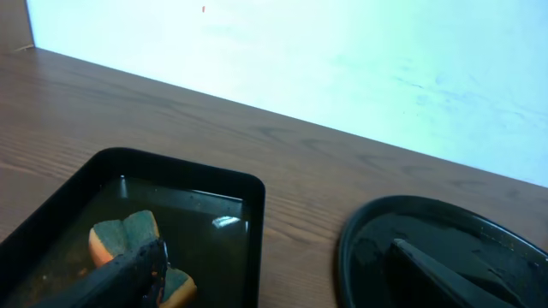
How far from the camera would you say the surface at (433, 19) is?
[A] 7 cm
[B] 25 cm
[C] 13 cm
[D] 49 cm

[D] 49 cm

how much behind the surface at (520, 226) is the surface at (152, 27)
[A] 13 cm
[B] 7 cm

[B] 7 cm

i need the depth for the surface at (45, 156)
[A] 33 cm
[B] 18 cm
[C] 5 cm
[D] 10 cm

[A] 33 cm

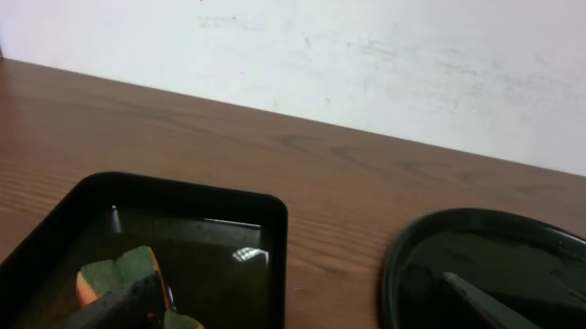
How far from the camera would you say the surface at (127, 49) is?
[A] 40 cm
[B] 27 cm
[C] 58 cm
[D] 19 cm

[C] 58 cm

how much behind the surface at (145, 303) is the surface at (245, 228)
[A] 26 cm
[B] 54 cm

[A] 26 cm

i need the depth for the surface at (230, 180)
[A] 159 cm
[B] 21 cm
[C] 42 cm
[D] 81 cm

[C] 42 cm

